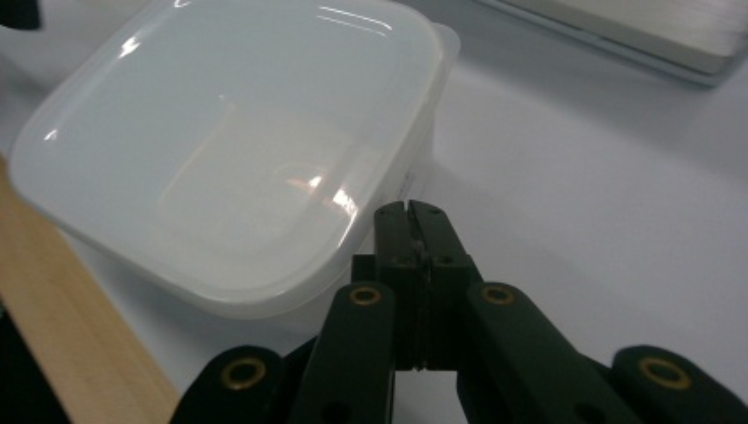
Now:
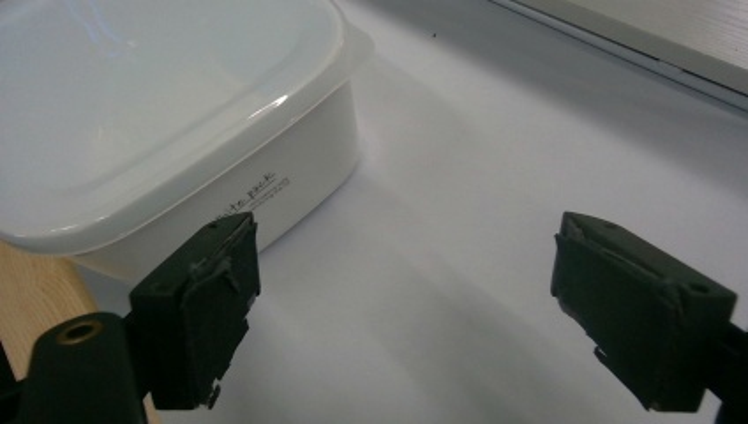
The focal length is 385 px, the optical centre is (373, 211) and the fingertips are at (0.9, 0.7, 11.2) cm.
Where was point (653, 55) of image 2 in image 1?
[579, 27]
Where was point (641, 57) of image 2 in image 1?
[568, 29]
